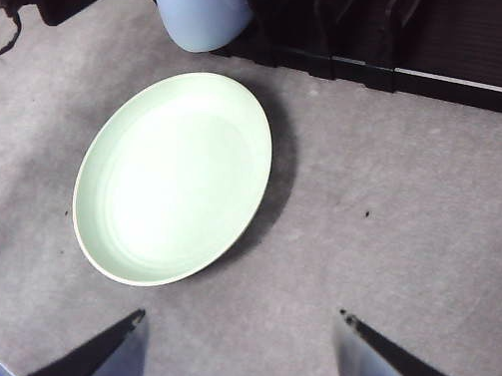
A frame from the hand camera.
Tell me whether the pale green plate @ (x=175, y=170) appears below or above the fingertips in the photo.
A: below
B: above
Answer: B
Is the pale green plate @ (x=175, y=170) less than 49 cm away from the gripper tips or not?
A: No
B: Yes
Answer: B
